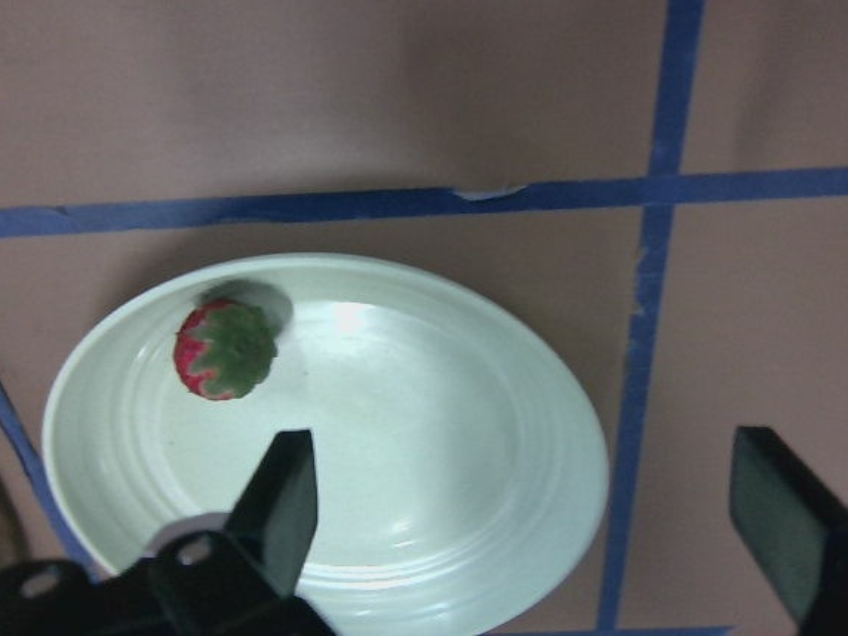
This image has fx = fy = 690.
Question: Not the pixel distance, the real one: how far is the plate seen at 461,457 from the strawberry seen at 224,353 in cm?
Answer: 10.1 centimetres

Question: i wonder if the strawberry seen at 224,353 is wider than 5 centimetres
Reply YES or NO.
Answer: NO

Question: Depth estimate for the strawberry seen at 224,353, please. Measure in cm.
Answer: 20.9 centimetres

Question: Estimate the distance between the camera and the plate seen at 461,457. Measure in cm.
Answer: 26.4 centimetres

